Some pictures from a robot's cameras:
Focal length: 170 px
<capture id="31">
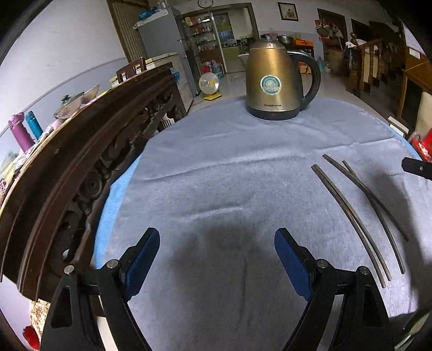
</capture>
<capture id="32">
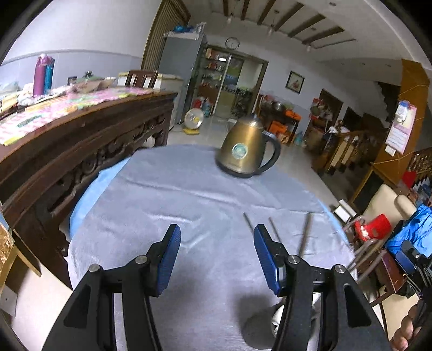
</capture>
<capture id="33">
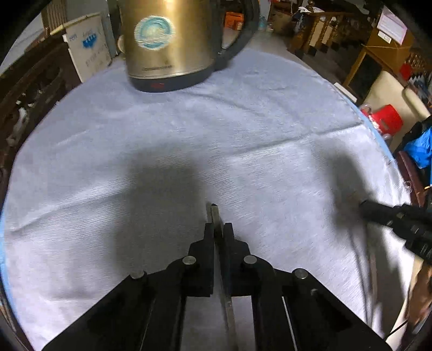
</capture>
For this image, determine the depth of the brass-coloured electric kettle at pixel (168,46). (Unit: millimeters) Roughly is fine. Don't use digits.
one hundred fifty-six millimetres
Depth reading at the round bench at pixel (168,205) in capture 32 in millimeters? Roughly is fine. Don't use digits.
four hundred two millimetres
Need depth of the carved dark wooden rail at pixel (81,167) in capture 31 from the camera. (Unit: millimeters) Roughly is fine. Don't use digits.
two hundred fifty-six millimetres
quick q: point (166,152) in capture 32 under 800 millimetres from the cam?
yes
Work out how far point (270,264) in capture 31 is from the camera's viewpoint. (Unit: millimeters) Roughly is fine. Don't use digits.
one hundred eighty-three millimetres
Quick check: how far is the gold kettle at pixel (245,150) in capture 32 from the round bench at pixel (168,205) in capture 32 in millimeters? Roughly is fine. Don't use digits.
three hundred nineteen millimetres
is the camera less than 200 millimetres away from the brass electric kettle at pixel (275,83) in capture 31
no
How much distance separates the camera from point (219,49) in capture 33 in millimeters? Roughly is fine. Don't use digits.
two hundred ten millimetres
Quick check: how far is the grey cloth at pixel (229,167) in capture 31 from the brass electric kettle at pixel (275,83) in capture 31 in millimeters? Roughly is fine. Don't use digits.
two hundred forty-five millimetres
